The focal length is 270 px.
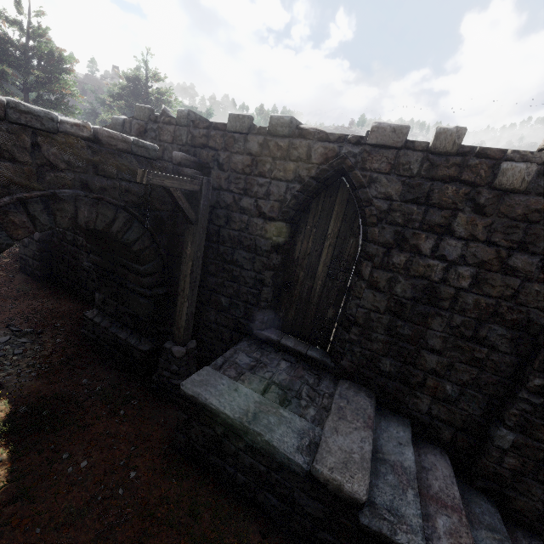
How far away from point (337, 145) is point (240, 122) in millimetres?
2085

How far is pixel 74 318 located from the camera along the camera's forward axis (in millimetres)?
8094

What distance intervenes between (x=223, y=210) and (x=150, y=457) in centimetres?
503

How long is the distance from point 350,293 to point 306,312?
1177mm

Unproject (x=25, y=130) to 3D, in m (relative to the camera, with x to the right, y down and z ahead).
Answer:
(-3.25, -1.86, 3.58)

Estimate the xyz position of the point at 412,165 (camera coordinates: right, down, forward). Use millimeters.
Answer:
(2374, -1800, 4590)

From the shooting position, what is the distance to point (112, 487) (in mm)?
4148

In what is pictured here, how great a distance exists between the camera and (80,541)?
3.49m

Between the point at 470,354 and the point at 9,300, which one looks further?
the point at 9,300

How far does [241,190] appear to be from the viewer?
19.8 ft

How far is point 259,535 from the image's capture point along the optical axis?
403 centimetres

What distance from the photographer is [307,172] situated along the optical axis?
5.34 metres

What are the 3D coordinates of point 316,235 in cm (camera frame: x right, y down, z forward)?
(96, -79, 583)

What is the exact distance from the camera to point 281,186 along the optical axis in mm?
5625

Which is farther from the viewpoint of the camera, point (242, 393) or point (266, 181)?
point (266, 181)

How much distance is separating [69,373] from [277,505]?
5132 mm

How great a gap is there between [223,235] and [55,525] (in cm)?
537

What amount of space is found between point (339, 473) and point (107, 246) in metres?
6.15

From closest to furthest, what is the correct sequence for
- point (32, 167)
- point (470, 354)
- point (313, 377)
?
1. point (32, 167)
2. point (470, 354)
3. point (313, 377)

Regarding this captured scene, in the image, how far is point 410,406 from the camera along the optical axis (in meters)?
5.27

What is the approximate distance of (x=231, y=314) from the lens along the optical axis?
6805 millimetres

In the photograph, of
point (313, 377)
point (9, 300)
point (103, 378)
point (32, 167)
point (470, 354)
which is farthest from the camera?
point (9, 300)

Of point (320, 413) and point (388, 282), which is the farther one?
point (388, 282)
